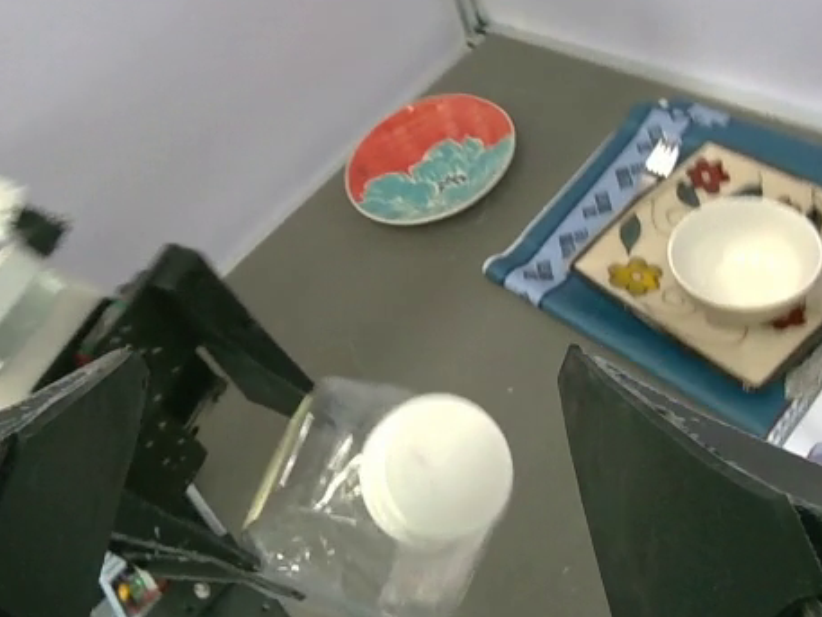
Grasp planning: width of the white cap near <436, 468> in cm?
4.3 centimeters
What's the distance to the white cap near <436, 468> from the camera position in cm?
19.6 centimeters
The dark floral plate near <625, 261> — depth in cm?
69.1 centimeters
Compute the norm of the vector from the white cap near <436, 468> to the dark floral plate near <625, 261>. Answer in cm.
55.0 centimeters
